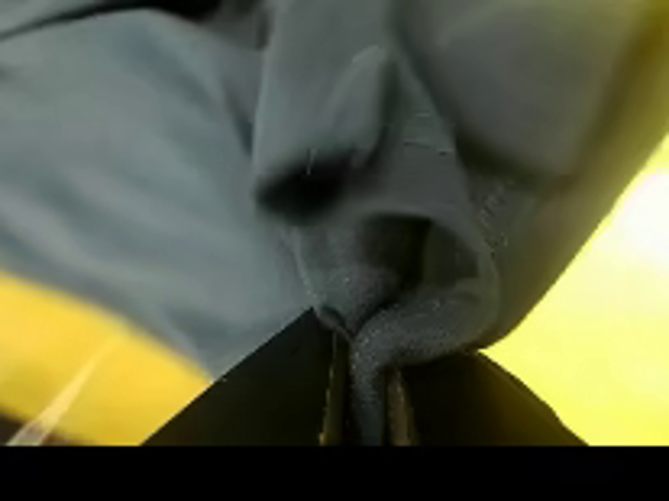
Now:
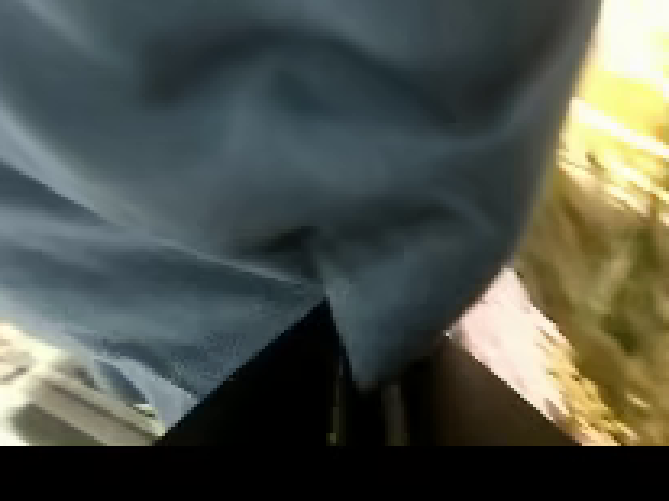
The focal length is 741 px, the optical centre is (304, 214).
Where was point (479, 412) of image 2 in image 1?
on the gripper
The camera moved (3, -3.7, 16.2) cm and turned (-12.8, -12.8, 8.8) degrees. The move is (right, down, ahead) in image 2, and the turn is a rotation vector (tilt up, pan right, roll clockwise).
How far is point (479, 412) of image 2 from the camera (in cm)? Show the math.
Match in image 1: it moves with the camera, so can't triangulate
Estimated depth: about 11.1 cm
